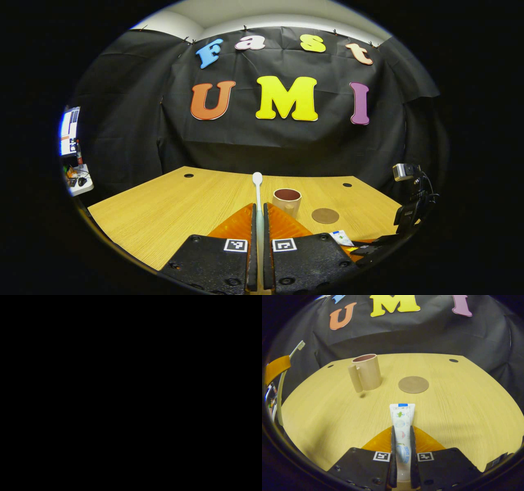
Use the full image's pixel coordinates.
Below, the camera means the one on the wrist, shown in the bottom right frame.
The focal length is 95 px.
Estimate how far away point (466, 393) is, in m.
0.225
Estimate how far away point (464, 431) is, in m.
0.138
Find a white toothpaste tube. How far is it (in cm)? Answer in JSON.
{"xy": [402, 419], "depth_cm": 14.5}
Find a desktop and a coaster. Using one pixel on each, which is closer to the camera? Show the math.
Desktop: pixel (466, 405), depth ≈ 19.1 cm
Coaster: pixel (413, 384), depth ≈ 27.4 cm
Compare the depths: 19.1 < 27.4
Closer to the camera: desktop
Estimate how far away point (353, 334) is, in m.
0.520
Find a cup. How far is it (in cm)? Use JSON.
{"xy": [366, 373], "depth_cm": 23.1}
